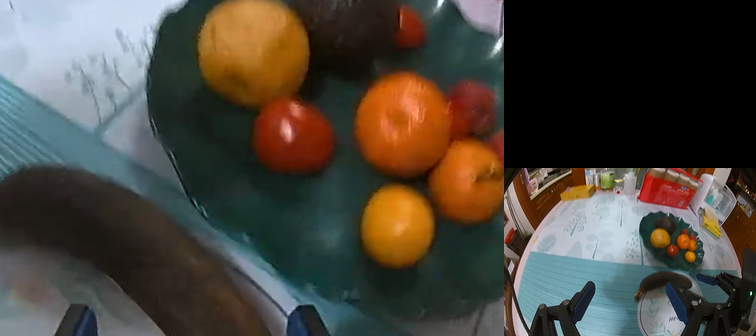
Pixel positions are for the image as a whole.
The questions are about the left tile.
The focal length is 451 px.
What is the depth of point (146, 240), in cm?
16.2
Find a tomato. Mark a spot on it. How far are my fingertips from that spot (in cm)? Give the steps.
Where the fingertips would meet: pixel (194, 321), depth: about 12.9 cm
Tomato: pixel (293, 135), depth: about 19.0 cm
Ahead = object depth - fingertip depth = 19.0 - 12.9 = 6.1 cm
Right of the fingertips: about 4.3 cm
Down from the fingertips: about -6.3 cm
Straight-line distance = sqrt(ahead^2 + right^2 + down^2) = sqrt(6.1^2 + 4.3^2 + (-6.3)^2) = 9.8 cm
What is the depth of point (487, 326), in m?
0.173
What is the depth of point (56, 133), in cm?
22.2
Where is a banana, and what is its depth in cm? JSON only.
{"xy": [116, 258], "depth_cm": 16.3}
